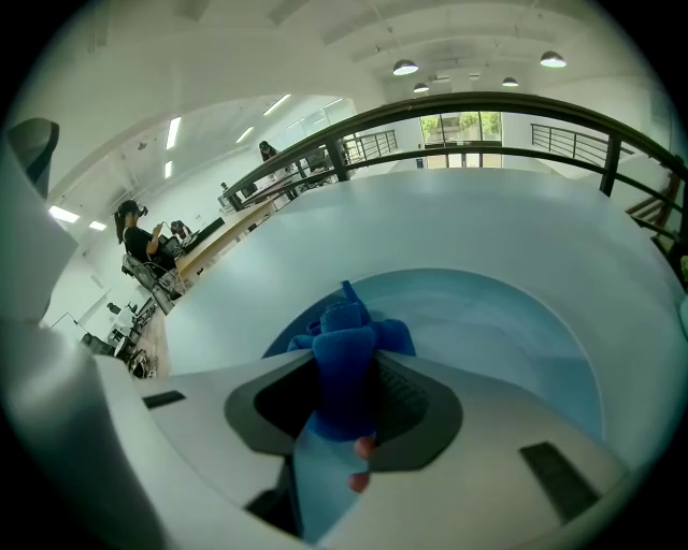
In terms of depth, which comes first from the camera: the cloth near (346, 372) or the point at (399, 206)?
(A) the point at (399, 206)
(B) the cloth near (346, 372)
Answer: B
I'd like the distance from the camera to the point at (283, 185).
(A) 4301 mm
(B) 2271 mm
(C) 8144 mm
(D) 15421 mm
Answer: B
I need to know if the point at (474, 334) is closer than 200 mm to the camera.
(A) Yes
(B) No
Answer: A
